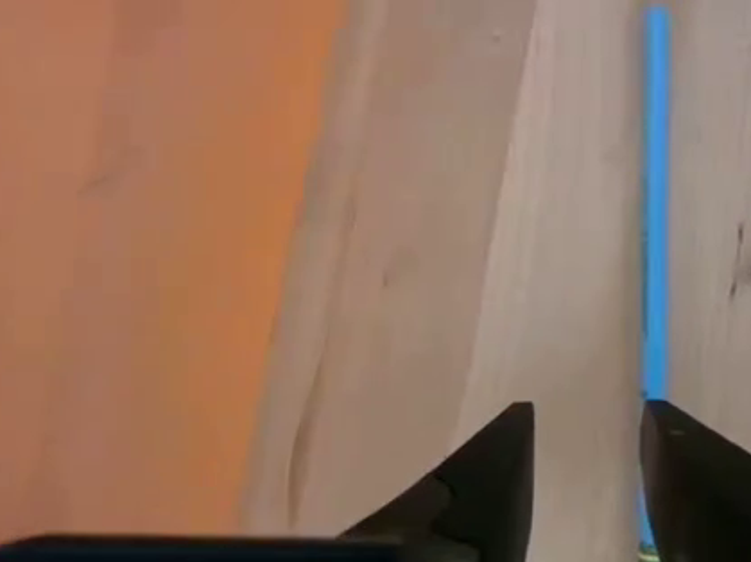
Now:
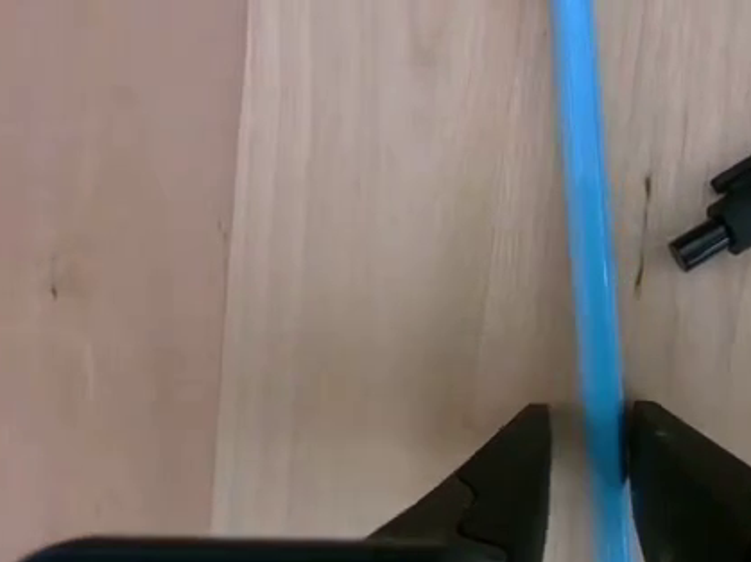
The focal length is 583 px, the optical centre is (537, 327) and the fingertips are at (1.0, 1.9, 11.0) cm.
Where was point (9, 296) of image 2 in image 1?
[368, 286]
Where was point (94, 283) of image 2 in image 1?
[407, 277]
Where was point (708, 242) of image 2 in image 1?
out of view
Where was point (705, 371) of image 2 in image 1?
out of view
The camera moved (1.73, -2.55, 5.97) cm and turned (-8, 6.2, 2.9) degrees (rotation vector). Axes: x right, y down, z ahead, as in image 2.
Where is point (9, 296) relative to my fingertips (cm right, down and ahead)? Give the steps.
In image 1: (368, 286)
Lens distortion: small
Corrected for the turn = (368, 286) rotated by (8, -6.2, -2.9) degrees = (289, 210)
Shift in x = 289 - 9 = 280 px
Pixels from centre = 289 - 537 = -248 px
Depth = (focal length · move right - pixels from centre · move ahead) / shift = (583 · 1.73 - (-248) · 5.97) / 280 = (1008.59 - (-1480.56)) / 280 = 2489.15 / 280 = 8.9 cm
Right of the camera ≈ -8.2 cm
Down from the camera ≈ -0.5 cm
Offset = (right, down, depth) - fingertips = (-8.2, -0.5, 8.9) - (1.0, 1.9, 11.0) = (-9.2, -2.4, -2.1) cm
Between the fingers? no
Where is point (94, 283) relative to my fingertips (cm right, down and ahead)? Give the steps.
In image 1: (407, 277)
Lens distortion: small
Corrected for the turn = (407, 277) rotated by (8, -6.2, -2.9) degrees = (330, 199)
Shift in x = 330 - 94 = 236 px
Pixels from centre = 330 - 537 = -207 px
Depth = (focal length · move right - pixels from centre · move ahead) / shift = (583 · 1.73 - (-207) · 5.97) / 236 = (1008.59 - (-1235.79)) / 236 = 2244.38 / 236 = 9.5 cm
Right of the camera ≈ -7.4 cm
Down from the camera ≈ -0.7 cm
Offset = (right, down, depth) - fingertips = (-7.4, -0.7, 9.5) - (1.0, 1.9, 11.0) = (-8.4, -2.6, -1.5) cm
Between the fingers? no
